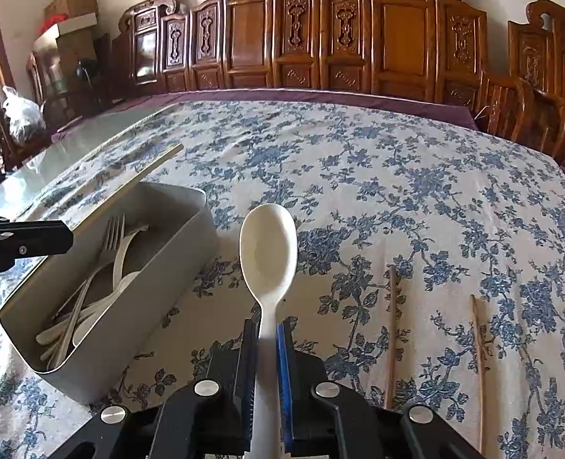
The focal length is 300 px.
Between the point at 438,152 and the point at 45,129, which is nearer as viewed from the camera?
the point at 438,152

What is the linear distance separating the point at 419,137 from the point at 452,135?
0.085 m

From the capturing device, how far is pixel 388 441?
61 mm

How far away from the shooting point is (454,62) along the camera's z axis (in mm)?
921

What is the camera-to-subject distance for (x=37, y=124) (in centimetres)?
132.0

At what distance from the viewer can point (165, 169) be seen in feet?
1.436

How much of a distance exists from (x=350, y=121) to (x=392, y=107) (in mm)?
557

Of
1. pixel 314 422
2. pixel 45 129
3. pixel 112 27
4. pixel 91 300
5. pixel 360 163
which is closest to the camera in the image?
pixel 314 422

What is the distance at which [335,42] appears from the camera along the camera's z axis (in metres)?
1.093

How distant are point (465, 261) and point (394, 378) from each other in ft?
0.475

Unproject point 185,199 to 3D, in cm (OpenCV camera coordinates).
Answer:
(-9.5, -3.1, 28.5)

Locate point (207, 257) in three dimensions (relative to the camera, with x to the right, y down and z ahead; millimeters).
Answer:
(-69, 25, 269)

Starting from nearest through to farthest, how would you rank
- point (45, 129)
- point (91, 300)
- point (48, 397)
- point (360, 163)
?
point (48, 397)
point (91, 300)
point (360, 163)
point (45, 129)

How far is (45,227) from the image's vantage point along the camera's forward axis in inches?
5.62

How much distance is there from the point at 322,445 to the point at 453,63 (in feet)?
4.319

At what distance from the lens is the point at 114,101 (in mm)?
1612

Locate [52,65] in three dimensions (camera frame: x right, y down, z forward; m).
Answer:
(-1.459, -1.131, 1.311)

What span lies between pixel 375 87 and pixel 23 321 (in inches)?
51.30

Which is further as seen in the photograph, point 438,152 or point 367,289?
point 438,152

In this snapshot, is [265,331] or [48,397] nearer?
[265,331]

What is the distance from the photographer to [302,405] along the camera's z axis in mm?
72

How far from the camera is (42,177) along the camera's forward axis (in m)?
0.528

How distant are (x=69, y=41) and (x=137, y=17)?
19.45 inches
